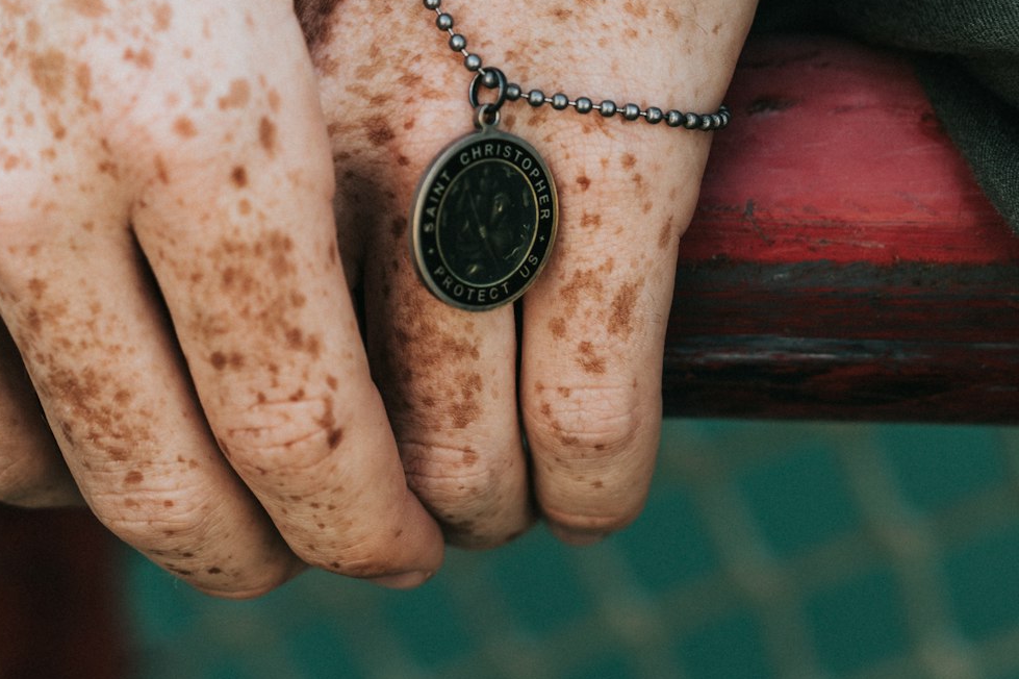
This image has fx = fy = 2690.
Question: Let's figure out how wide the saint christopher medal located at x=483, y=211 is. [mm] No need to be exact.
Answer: 19 millimeters.

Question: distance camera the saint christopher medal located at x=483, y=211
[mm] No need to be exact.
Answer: 365 millimeters.

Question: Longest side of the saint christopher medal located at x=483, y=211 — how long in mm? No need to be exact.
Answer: 33 millimeters.

